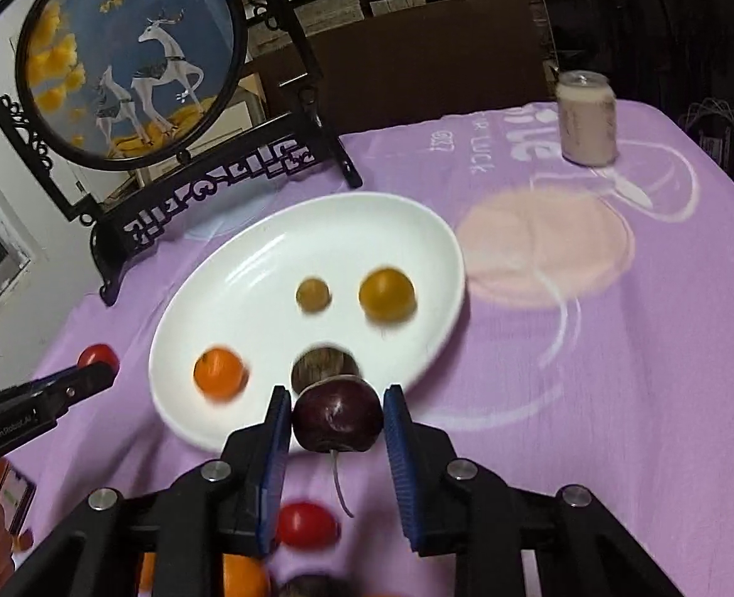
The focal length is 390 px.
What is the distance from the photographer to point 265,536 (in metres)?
0.07

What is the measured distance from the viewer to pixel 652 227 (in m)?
0.25

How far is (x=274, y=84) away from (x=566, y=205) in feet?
3.41

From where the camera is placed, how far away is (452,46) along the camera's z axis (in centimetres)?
86.4

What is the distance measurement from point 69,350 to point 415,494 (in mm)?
526

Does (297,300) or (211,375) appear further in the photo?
(297,300)

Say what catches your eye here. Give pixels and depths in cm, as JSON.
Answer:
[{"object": "dark purple fruit", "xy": [338, 416], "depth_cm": 10.9}, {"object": "pale can", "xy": [589, 119], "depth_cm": 30.1}]

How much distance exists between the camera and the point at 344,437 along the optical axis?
4.28 inches

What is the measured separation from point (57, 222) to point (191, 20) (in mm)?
1145

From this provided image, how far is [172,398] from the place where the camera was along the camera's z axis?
0.827 feet

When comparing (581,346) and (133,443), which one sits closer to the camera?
(581,346)

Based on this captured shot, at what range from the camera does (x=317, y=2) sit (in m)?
0.88

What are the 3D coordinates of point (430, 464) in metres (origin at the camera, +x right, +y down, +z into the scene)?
(0.015, 0.039, 0.085)

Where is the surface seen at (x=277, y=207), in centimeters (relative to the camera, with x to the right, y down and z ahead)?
(-11.3, -11.7, 47.6)

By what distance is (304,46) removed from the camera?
0.38 metres

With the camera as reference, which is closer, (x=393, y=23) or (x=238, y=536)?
(x=238, y=536)

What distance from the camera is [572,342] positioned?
21.6 cm

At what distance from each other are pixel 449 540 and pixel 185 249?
1.653ft
